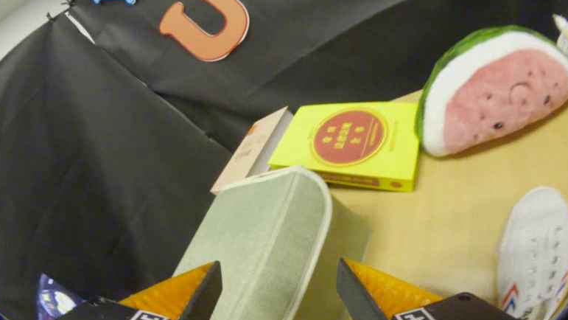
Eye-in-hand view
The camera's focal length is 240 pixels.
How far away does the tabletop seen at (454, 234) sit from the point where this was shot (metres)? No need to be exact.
About 0.21 m
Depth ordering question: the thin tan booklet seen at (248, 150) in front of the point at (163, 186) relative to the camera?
Yes
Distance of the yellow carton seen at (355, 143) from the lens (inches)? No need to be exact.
About 15 in
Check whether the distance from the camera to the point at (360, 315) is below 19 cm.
Yes
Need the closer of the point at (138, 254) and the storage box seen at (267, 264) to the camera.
The storage box seen at (267, 264)
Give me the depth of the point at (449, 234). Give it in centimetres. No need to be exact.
About 22 cm
